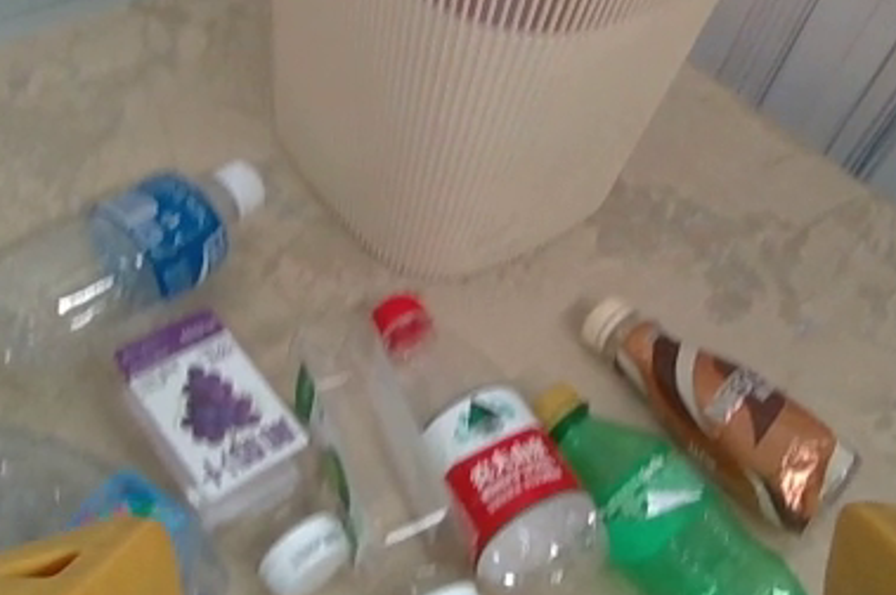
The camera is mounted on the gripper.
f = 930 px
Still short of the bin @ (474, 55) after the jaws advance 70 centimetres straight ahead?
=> no
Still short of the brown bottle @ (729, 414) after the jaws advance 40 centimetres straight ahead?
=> no
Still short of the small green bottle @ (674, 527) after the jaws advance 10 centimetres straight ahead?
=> yes
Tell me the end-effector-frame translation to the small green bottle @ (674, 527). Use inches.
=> It's 3 inches right, 10 inches down and 10 inches forward in the gripper's frame.
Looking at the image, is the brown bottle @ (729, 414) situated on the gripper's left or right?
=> Going by the photo, right.
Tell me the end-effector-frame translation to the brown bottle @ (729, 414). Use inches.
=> The fingertips will meet the brown bottle @ (729, 414) after a gripper-frame move of 5 inches right, 9 inches down and 13 inches forward.
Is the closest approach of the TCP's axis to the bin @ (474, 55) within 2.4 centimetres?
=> no
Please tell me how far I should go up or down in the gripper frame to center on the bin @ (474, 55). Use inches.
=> The gripper's vertical error to the bin @ (474, 55), expressed in its own frame, is 2 inches down.
